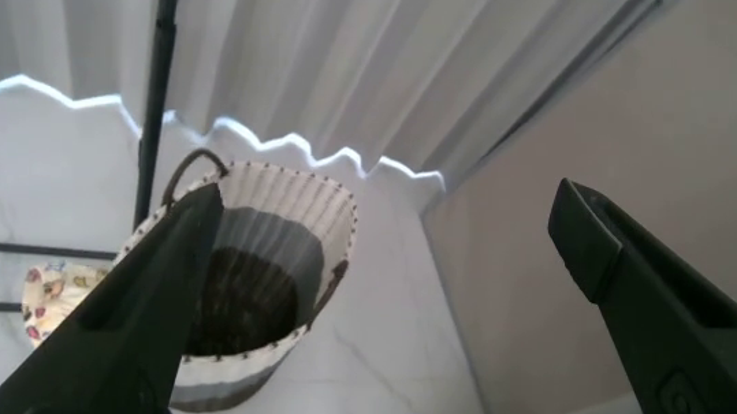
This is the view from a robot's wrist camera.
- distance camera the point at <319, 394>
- 43.5 inches
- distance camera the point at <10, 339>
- 34.5 inches
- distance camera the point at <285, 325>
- 40.9 inches
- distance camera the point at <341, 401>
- 44.1 inches
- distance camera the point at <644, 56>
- 43.1 inches
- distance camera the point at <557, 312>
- 45.4 inches
